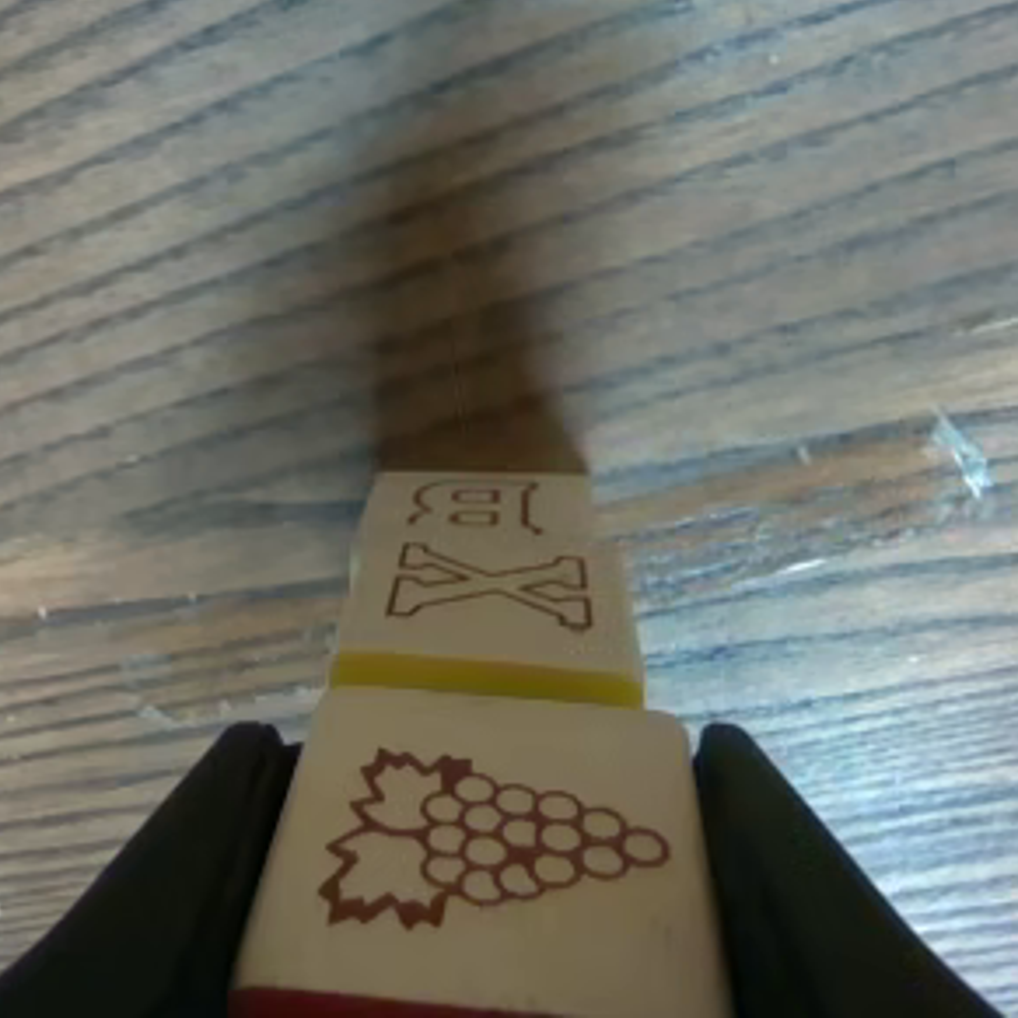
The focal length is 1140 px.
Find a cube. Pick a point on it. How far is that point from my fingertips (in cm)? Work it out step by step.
Where the fingertips would meet: at (444, 794), depth ≈ 9.5 cm
Cube: at (488, 865), depth ≈ 7.7 cm
Forward = object depth − fingertip depth = 7.7 − 9.5 = -1.8 cm
Right of the fingertips ≈ 0.3 cm
Down from the fingertips ≈ -0.1 cm
Total distance = √(forward² + right² + down²) = √((-1.8)² + 0.3² + (-0.1)²) = 1.8 cm
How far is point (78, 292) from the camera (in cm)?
16.0
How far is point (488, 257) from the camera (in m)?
0.15
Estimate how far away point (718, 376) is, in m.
0.16
